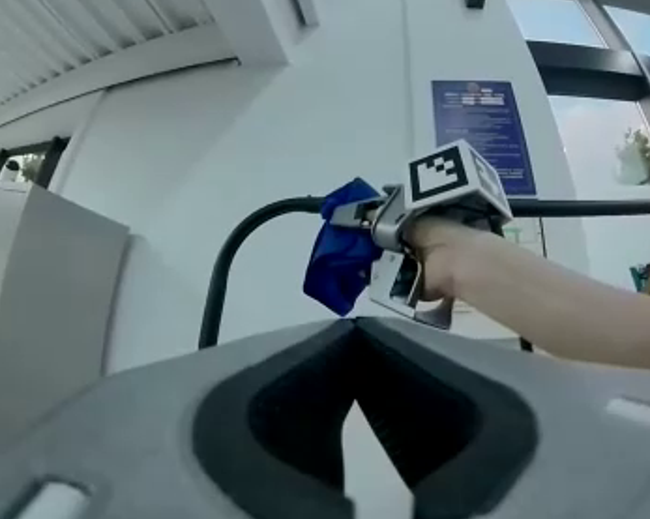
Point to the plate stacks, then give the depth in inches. I don't see the plate stacks anywhere in the frame.
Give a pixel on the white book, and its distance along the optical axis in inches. This photo doesn't show any white book.
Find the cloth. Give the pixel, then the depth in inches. column 339, row 244, 13 in
